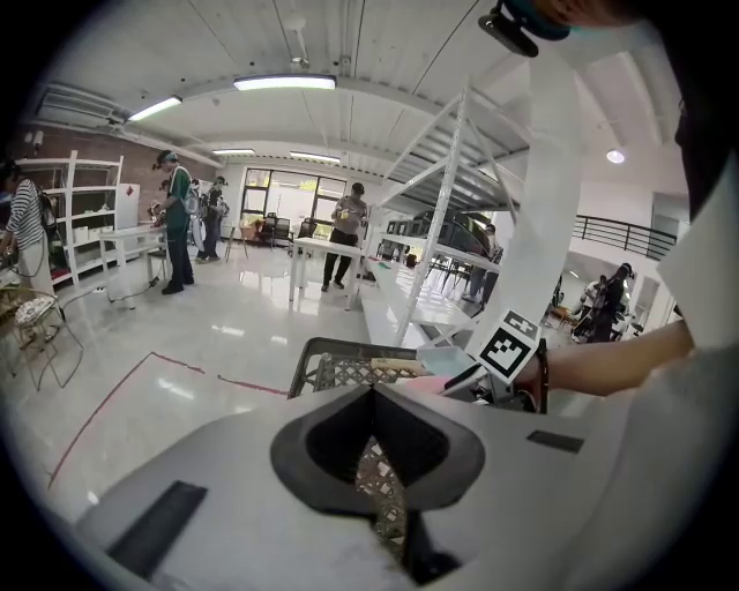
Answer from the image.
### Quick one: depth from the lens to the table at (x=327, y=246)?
Approx. 76.6 in.

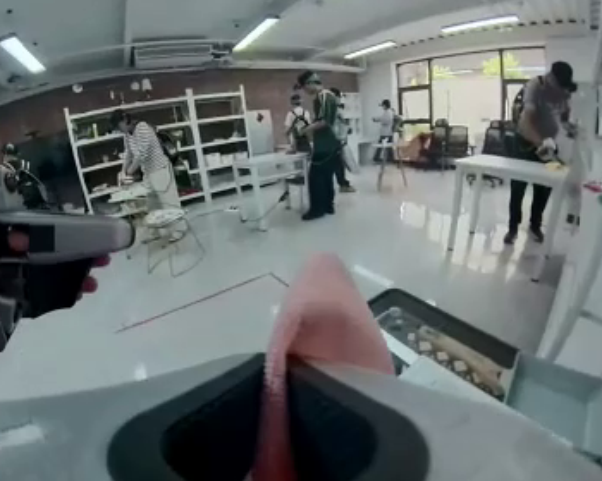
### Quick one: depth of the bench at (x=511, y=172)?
Approx. 59.9 in.

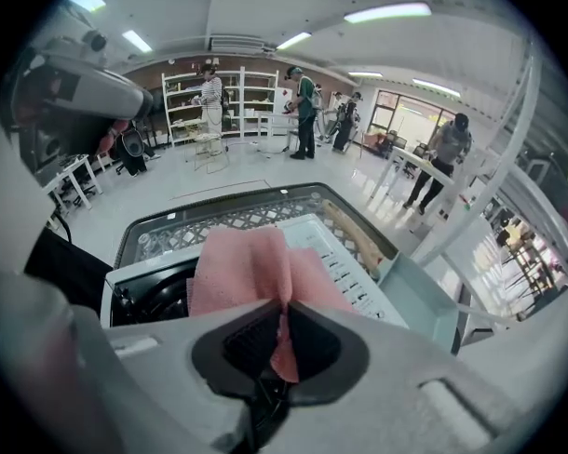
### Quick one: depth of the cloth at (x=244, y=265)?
Approx. 4.9 in.

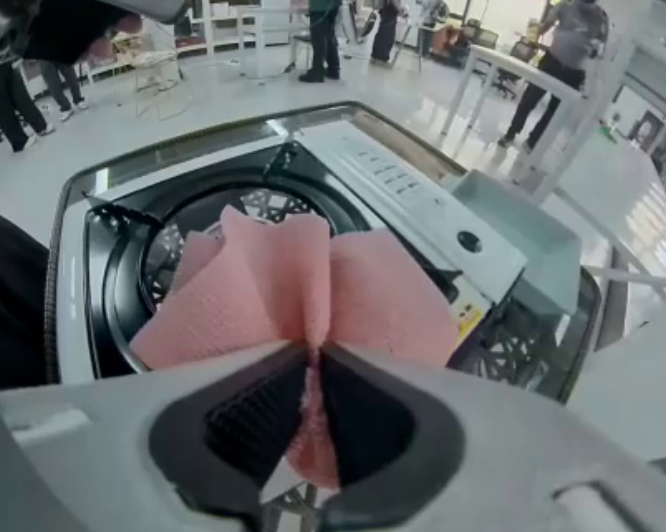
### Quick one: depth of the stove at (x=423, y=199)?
Approx. 8.2 in.

